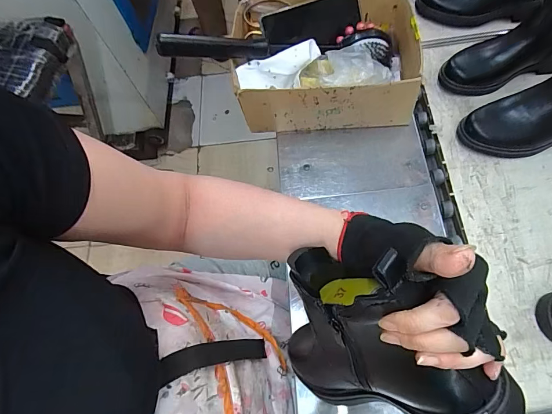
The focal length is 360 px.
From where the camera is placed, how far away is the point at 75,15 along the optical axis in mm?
1014

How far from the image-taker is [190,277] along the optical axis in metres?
0.456

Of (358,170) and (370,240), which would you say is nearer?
(370,240)

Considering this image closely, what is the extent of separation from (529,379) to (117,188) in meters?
0.522

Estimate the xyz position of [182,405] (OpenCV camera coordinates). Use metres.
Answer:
(-0.076, 0.165, 0.305)

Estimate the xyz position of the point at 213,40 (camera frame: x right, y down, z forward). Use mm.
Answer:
(-84, -229, 502)

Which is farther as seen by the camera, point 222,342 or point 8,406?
point 222,342

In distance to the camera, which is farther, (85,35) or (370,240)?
(85,35)

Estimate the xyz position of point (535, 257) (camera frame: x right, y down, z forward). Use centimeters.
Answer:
(37.5, 7.2, 47.9)

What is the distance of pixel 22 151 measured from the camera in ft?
0.651

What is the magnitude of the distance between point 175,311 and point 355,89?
35.7 centimetres

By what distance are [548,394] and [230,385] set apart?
1.309 ft

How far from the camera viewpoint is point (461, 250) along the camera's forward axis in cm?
17.3

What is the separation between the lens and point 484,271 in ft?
0.714

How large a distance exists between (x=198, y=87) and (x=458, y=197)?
1.329 meters

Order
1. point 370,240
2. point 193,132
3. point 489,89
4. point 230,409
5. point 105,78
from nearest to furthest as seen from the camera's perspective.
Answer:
point 370,240 < point 230,409 < point 489,89 < point 105,78 < point 193,132

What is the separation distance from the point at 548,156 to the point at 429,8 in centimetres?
35.8

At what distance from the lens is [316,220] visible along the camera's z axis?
297 millimetres

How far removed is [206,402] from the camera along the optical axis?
324 mm

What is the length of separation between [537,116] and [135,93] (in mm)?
1172

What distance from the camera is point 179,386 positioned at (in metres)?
0.311

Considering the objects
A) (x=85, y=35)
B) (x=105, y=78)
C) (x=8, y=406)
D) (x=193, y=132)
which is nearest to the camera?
(x=8, y=406)

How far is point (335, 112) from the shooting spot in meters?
0.532
